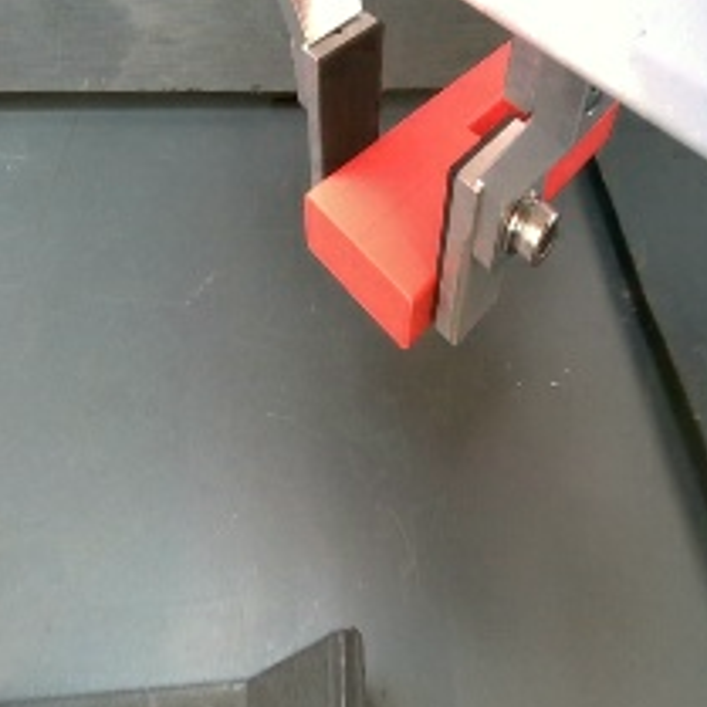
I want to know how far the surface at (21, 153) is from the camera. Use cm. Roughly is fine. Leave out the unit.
25

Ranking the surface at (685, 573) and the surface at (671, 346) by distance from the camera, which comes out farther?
surface at (671, 346)

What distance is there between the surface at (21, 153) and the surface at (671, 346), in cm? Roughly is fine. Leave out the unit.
29

